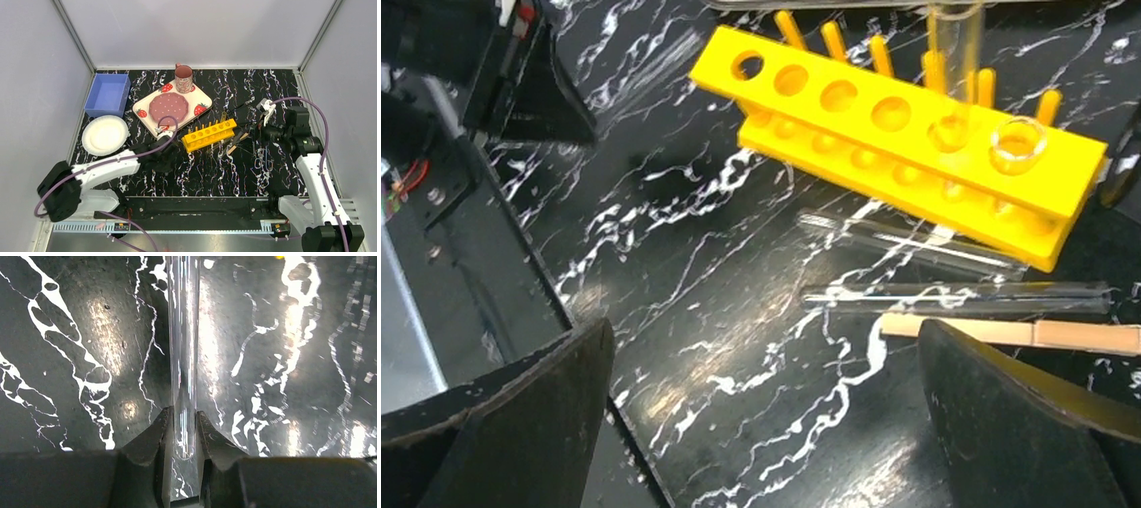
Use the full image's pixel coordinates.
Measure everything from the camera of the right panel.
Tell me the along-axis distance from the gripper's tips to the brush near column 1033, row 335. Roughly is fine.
8 cm.
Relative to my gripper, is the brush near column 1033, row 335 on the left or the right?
Right.
